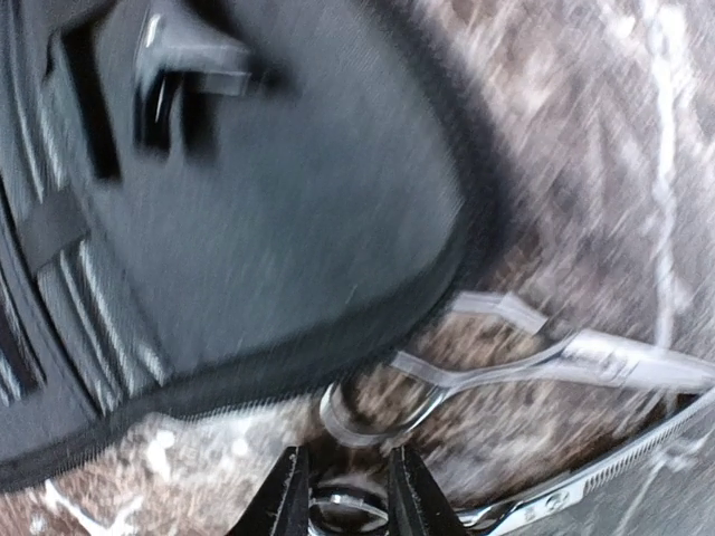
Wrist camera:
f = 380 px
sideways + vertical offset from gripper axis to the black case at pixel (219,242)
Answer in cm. Move 2.6 centimetres left and 6.0 centimetres up.
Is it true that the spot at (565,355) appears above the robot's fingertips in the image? Yes.
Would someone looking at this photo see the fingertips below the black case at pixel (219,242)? Yes.
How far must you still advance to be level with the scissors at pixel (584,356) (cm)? About 0.8 centimetres along the axis.
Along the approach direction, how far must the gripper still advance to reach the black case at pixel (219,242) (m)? Roughly 0.007 metres.
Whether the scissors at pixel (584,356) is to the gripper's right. Yes.
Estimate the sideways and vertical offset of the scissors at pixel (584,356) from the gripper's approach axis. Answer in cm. It's 6.4 centimetres right and 2.7 centimetres up in the gripper's frame.
